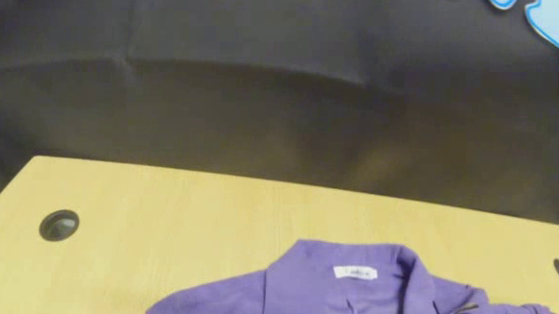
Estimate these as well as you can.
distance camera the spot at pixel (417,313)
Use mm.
286 millimetres
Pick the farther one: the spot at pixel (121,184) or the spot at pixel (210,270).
the spot at pixel (121,184)
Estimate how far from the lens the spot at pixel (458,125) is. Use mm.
428 millimetres
